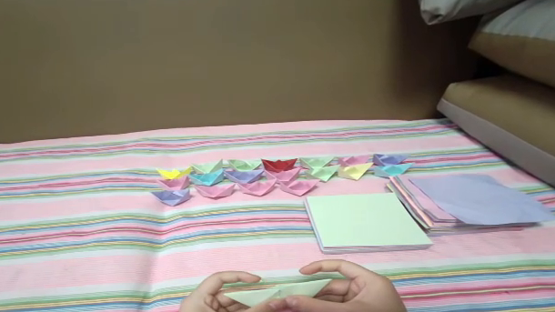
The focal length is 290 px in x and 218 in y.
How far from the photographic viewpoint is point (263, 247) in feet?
1.227

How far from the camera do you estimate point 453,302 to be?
30.0 cm

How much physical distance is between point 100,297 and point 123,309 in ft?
0.120

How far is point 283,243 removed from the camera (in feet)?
1.263

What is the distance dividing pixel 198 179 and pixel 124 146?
255 millimetres

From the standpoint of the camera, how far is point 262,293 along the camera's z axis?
22.6 cm

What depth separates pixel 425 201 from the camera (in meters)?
0.445

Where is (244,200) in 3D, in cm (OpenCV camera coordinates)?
(-5.3, 9.5, 47.5)

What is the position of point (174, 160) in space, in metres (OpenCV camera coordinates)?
(-0.204, 0.010, 0.580)

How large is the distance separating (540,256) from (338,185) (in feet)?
0.957

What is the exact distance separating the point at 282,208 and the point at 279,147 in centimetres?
19.8

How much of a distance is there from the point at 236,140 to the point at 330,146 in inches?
7.71

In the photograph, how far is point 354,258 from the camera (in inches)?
14.56

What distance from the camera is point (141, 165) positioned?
1.869ft

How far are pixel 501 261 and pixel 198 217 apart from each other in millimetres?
414

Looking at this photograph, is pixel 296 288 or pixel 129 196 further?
pixel 129 196

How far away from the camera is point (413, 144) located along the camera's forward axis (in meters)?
0.673

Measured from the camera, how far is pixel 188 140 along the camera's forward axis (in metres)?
0.672

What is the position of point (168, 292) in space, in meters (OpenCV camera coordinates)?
(-0.133, 0.219, 0.306)
